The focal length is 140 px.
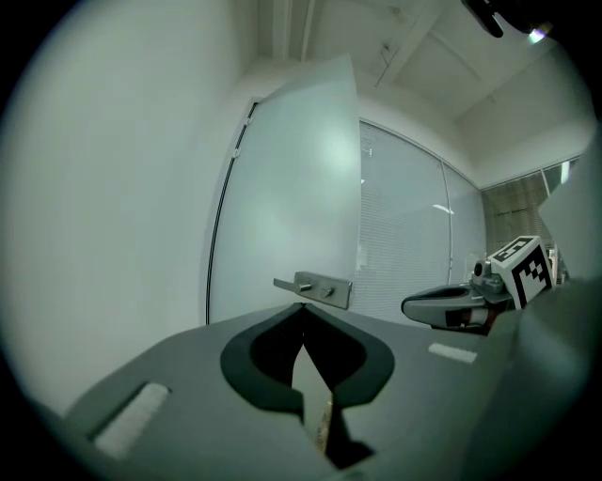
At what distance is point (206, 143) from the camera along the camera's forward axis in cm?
79.4

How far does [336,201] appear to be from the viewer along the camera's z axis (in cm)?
38.7

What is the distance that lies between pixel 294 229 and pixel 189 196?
805 mm

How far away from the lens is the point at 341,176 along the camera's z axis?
387 millimetres

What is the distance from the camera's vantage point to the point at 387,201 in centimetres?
97.1

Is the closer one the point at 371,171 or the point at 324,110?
the point at 324,110

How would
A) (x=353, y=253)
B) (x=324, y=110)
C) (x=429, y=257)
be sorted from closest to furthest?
(x=353, y=253)
(x=324, y=110)
(x=429, y=257)

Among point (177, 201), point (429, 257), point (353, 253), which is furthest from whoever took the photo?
point (429, 257)

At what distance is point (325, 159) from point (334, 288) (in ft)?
1.31

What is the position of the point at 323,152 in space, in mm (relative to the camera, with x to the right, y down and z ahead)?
(72, -296, 440)

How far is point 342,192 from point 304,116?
476mm

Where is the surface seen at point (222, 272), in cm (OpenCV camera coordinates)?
(-48.0, 20.7, 78.1)

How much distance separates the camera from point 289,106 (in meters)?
0.63

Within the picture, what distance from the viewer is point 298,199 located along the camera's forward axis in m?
0.47

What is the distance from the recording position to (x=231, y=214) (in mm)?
773

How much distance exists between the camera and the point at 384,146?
101.7 centimetres

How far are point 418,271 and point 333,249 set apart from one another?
108.0 cm

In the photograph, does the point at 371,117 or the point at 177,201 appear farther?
the point at 371,117

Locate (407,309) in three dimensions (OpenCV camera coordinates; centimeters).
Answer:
(13.7, 9.2, 14.8)

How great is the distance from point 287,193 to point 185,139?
99.4 centimetres

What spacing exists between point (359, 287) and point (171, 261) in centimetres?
124.5

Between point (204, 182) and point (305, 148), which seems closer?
point (305, 148)

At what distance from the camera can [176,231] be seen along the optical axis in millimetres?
728
